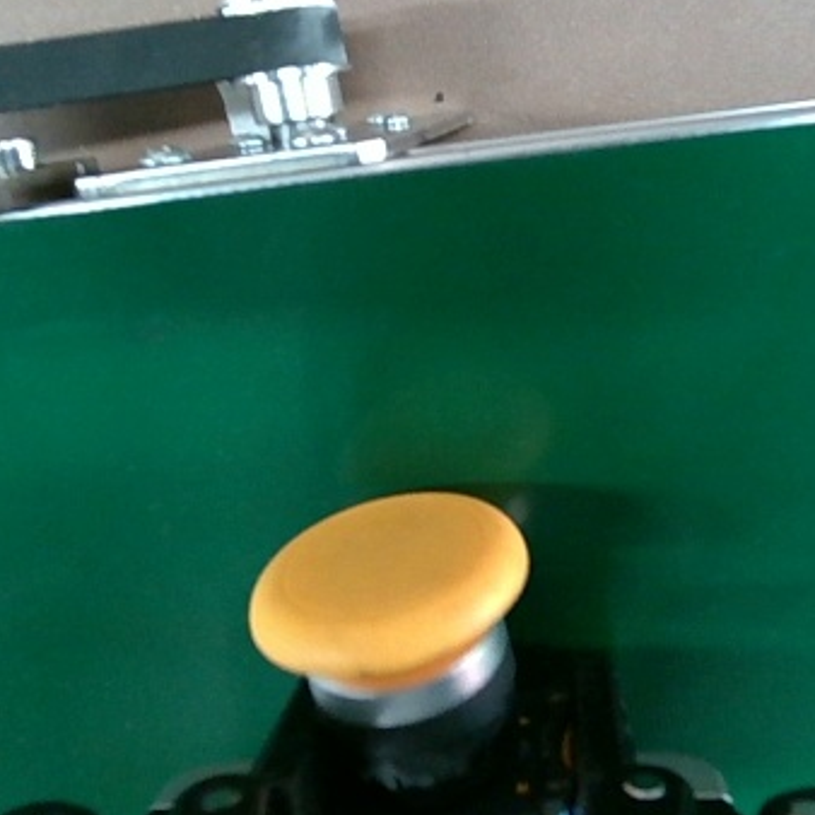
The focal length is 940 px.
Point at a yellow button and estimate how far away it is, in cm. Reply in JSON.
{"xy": [374, 599], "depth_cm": 13.0}
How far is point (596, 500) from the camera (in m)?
0.145
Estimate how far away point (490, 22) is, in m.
0.186
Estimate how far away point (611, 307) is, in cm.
13.4
